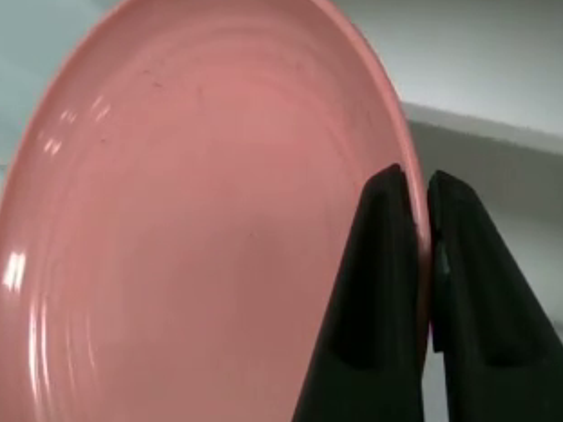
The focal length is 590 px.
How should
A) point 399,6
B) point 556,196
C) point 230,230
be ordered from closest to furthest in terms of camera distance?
1. point 230,230
2. point 399,6
3. point 556,196

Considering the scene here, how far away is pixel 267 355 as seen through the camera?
0.521ft

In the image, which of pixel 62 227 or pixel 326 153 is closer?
pixel 326 153

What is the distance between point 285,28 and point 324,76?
1.9cm

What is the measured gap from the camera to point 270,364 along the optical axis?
0.16 meters

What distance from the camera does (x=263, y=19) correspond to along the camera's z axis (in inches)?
6.27

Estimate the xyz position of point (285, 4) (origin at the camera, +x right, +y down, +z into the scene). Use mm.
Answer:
(1, -52, 151)

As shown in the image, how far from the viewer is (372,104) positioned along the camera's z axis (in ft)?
0.43

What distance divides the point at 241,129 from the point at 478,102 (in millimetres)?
145

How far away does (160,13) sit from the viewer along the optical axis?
18.0cm

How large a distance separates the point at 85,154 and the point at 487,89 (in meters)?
0.18

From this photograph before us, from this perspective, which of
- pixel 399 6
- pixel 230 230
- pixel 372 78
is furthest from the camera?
pixel 399 6

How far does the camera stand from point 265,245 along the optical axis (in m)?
0.16

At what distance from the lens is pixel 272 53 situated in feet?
0.52

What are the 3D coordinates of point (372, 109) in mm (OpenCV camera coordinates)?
(20, -23, 132)

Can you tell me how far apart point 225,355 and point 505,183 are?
420mm

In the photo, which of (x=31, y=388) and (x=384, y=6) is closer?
(x=31, y=388)

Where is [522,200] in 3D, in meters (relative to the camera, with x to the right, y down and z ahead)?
(0.218, -0.009, 0.512)

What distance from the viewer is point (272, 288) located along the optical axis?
159 mm

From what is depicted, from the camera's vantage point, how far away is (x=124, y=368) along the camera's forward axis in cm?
19.0

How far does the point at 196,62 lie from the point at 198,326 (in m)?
0.08

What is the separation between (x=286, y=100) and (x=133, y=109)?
0.06m

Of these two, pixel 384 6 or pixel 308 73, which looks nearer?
pixel 308 73
